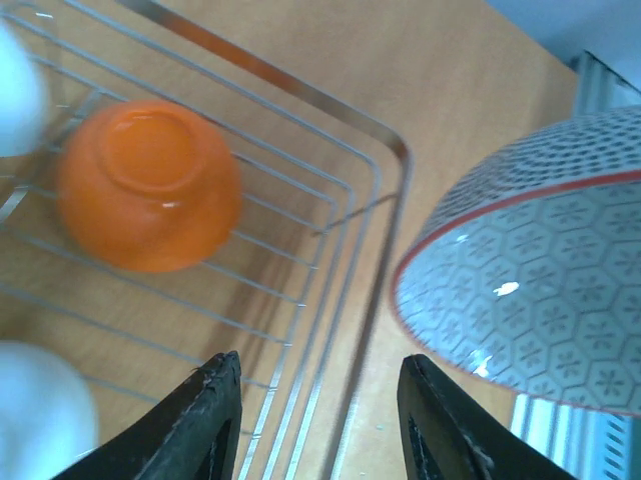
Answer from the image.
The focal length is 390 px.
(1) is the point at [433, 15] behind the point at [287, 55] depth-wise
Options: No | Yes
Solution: Yes
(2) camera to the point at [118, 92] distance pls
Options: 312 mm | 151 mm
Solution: 312 mm
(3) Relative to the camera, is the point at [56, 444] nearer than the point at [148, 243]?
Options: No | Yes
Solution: Yes
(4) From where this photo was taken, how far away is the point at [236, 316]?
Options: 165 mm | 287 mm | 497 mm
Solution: 287 mm
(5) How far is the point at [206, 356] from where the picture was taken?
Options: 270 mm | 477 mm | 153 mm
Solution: 270 mm
